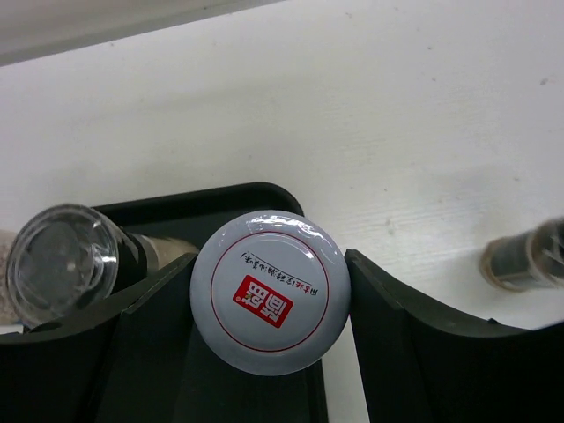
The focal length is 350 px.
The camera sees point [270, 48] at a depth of 335 mm.
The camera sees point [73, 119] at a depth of 353 mm.
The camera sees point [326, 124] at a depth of 307 mm.
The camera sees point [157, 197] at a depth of 289 mm.
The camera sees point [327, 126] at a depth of 306 mm.
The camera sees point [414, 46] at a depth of 312 mm.
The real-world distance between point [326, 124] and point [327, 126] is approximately 2 mm.
